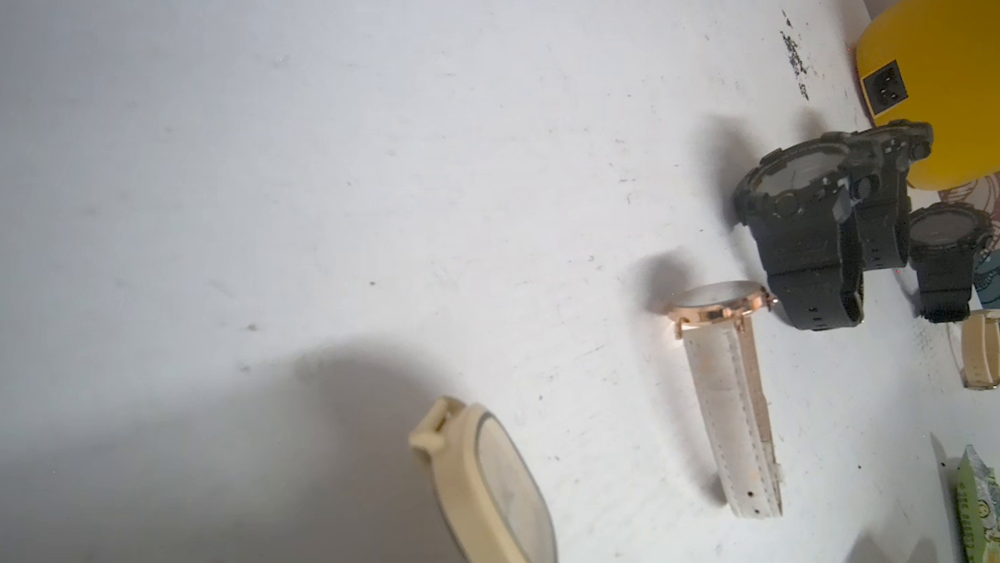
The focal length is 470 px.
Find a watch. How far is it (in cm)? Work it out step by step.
Pixel: (951, 234)
Opposite edges: (951, 202), (951, 321)
Apparent size = 321 - 202 = 119 px
Real size ≈ 7.8 cm
Depth = focal length · real size / apparent size = 470 · 7.8 / 119 = 30.8 cm
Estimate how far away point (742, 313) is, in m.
0.14
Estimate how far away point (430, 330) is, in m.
0.10
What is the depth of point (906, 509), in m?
0.24
